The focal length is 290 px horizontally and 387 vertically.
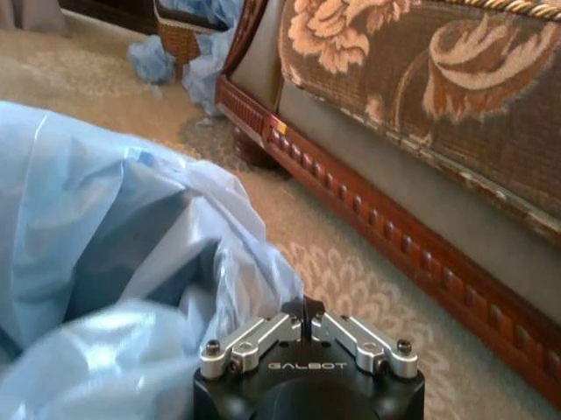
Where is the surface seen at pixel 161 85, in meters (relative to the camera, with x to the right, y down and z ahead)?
(-0.497, -0.403, 1.170)

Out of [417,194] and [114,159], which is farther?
[417,194]

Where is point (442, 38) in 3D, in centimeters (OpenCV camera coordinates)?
(22.2, -18.5, 39.1)

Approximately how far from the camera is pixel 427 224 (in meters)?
0.518

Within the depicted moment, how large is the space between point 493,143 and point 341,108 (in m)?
0.248

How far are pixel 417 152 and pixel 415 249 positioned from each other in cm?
15.2

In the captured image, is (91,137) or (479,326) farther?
(479,326)

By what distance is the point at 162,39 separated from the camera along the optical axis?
1.202m

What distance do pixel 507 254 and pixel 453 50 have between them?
250 millimetres

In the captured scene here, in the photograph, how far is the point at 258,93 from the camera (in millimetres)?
771

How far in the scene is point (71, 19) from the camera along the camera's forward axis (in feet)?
4.903

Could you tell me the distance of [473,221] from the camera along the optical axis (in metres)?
0.464

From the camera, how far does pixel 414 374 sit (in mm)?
118

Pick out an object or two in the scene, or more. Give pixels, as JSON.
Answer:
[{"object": "bag", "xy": [114, 263]}]

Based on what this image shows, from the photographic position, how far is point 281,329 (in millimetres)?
150

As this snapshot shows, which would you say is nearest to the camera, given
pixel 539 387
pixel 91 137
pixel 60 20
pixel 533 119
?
pixel 91 137

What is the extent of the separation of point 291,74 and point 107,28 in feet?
4.941

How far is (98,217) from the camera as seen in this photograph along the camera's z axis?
211 millimetres
